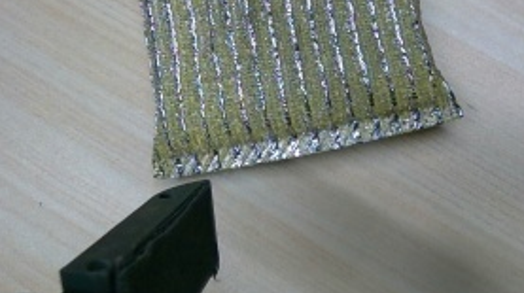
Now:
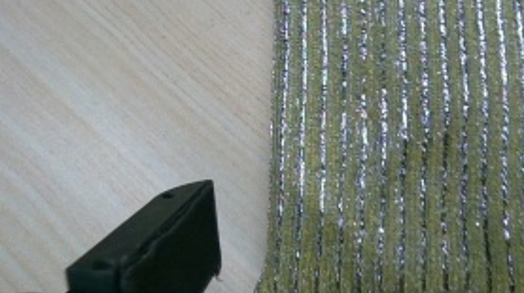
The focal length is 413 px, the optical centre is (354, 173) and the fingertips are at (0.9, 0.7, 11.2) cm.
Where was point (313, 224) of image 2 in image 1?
[190, 70]
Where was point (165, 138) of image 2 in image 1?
[46, 35]
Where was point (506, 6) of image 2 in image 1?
out of view
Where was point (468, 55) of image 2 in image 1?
out of view
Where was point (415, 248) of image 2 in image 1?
[292, 72]
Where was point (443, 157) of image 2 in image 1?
out of view
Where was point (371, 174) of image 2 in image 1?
[236, 6]
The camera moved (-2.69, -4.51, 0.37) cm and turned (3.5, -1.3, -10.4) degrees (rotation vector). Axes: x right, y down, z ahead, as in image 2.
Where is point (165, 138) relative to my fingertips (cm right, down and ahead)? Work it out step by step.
In image 1: (46, 35)
Lens distortion: small
With the camera's turn undone = (46, 35) rotated by (-3.5, 1.3, 10.4) degrees = (93, 14)
Disparity in y = 14 - 138 = -124 px
Pixels from centre = 14 - 173 = -159 px
Depth = (focal length * move down - pixels from centre * move ahead) / disparity = (413 * (-4.51) - (-159) * 0.37) / (-124) = (-1862.63 - (-58.83)) / (-124) = -1803.8 / (-124) = 14.5 cm
Right of the camera = (x - centre x) * depth / focal length = (165 - 354) * 14.5 / 413 = -6.6 cm
Down from the camera = (y - centre y) * depth / focal length = (138 - 173) * 14.5 / 413 = -1.2 cm
Offset = (right, down, depth) - fingertips = (-6.6, -1.2, 14.5) - (0.9, 0.7, 11.2) = (-7.5, -1.9, 3.3) cm
Would the fingertips close on that exact spot? no
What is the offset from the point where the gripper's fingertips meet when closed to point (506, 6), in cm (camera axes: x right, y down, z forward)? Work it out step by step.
In image 1: out of view, so can't triangulate
Depth ≈ 14.7 cm
Right of the camera = (x - centre x) * depth / focal length = (506 - 354) * 14.7 / 413 = 5.4 cm
Down from the camera = (y - centre y) * depth / focal length = (6 - 173) * 14.7 / 413 = -5.9 cm
Offset = (right, down, depth) - fingertips = (5.4, -5.9, 14.7) - (0.9, 0.7, 11.2) = (4.5, -6.6, 3.5) cm
Would the fingertips close on that exact spot? no
